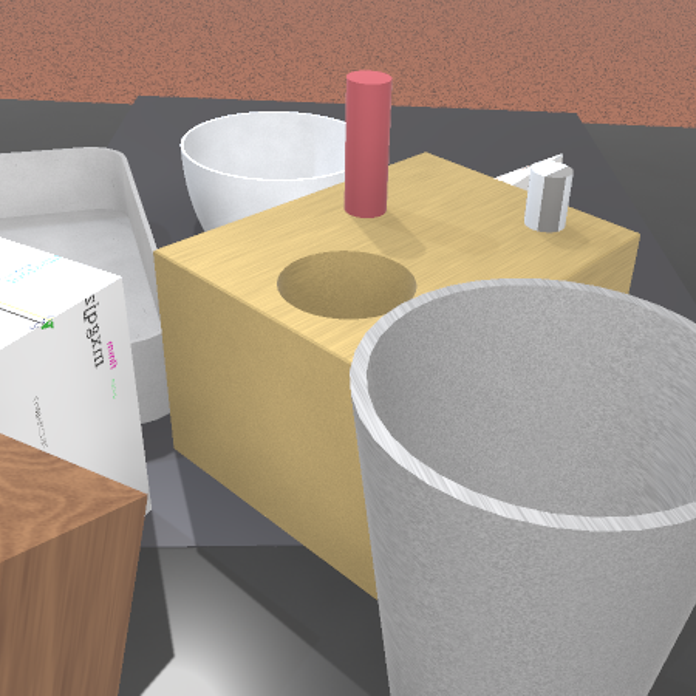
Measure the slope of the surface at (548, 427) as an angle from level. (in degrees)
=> 83
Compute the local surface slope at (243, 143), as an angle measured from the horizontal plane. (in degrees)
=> 83
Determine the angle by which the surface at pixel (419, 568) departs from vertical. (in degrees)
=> 7
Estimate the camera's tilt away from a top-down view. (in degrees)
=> 57
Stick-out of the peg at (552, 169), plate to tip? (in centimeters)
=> 1.8
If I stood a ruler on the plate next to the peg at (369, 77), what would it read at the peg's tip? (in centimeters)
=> 4.1
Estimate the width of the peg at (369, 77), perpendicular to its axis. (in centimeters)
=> 1.3
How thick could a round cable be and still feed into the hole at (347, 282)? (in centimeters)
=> 3.7
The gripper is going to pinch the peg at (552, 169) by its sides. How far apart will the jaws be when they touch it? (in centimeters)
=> 1.3
